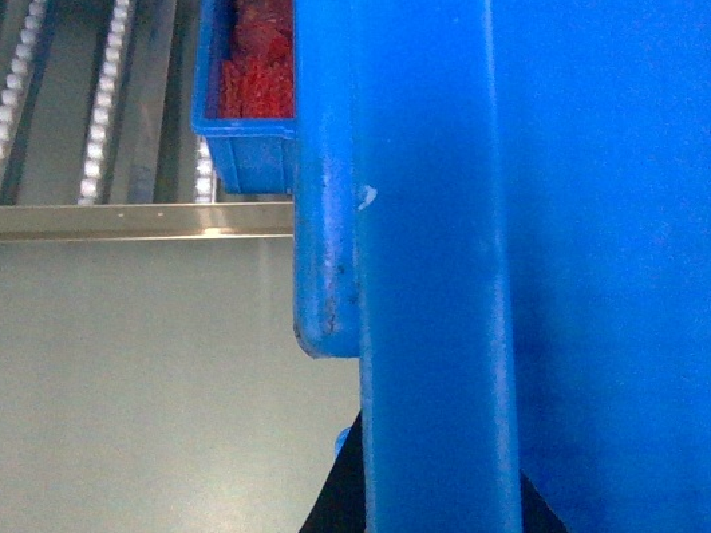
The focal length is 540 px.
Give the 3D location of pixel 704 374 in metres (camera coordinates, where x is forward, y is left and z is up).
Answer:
(0.221, -0.148, -0.046)

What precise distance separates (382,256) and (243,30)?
88.9cm

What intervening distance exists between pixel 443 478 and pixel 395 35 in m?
0.051

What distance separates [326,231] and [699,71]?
0.240 metres

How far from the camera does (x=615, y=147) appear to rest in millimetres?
229

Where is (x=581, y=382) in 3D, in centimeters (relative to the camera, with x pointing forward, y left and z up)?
(21.1, -9.0, -4.6)

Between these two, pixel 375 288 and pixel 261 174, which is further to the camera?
pixel 261 174

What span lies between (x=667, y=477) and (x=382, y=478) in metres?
0.206

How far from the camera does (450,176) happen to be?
0.201 ft

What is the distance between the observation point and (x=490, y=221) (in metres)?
0.061

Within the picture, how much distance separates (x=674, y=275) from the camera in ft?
0.732

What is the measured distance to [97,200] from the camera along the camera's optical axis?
0.935 metres

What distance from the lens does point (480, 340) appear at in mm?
60

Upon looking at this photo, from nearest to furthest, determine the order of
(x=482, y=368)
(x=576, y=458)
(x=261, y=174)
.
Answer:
(x=482, y=368) → (x=576, y=458) → (x=261, y=174)

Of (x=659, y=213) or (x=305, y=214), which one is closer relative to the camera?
(x=305, y=214)

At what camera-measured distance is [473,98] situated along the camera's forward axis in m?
0.063

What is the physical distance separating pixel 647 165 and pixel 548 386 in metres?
0.105

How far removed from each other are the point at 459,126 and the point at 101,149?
1.018 meters

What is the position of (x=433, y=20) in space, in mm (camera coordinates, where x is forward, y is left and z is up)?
(64, -9, 29)

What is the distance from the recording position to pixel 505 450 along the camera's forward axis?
0.195 feet

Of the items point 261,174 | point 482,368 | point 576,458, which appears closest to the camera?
point 482,368

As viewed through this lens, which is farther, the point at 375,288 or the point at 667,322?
the point at 667,322

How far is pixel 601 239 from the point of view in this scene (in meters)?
0.221
